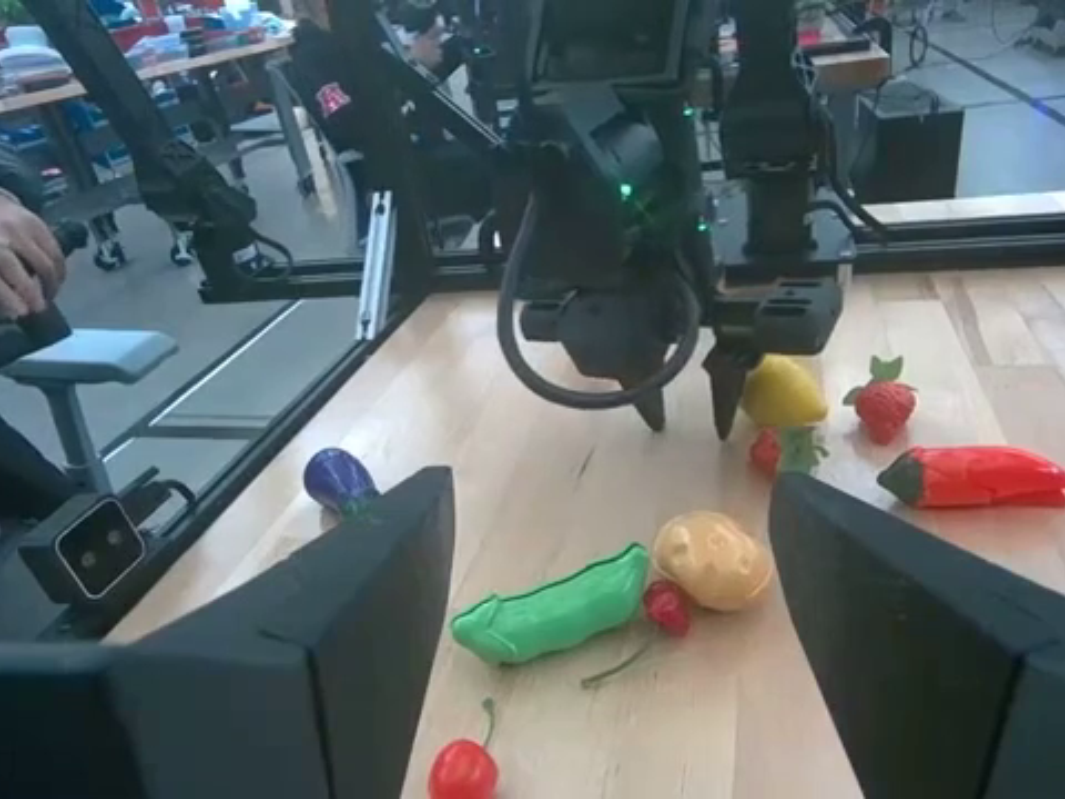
<question>If the pea pod seen at (538, 622) were shoved straight away from the red pepper seen at (937, 476), which way would it slide in the camera's view, left or right?</question>
<answer>left</answer>
<question>In a selfie-style mirrored version of this photo, is the red pepper seen at (937, 476) on the right side?</question>
<answer>no</answer>
